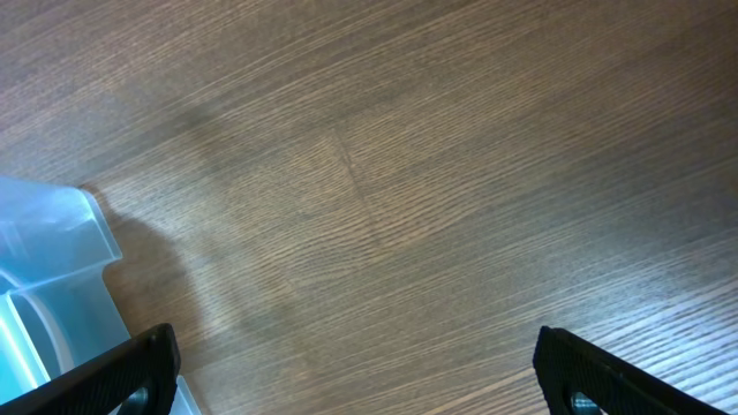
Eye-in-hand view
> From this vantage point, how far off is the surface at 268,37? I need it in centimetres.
28.3 centimetres
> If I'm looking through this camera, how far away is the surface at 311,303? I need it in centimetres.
28.3 centimetres
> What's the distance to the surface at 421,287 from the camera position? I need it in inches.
10.9 inches
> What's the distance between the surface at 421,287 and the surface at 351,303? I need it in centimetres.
5.4 centimetres
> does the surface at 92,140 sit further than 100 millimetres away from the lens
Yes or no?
yes
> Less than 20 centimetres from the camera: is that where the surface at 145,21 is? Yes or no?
no
